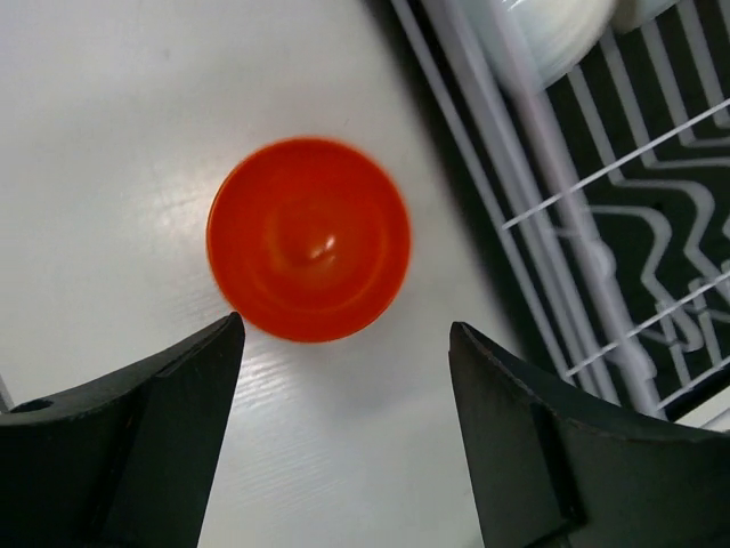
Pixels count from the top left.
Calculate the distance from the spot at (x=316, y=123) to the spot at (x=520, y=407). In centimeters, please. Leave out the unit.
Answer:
25.8
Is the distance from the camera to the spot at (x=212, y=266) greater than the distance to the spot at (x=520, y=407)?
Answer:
yes
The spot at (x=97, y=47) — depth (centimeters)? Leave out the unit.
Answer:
26.8
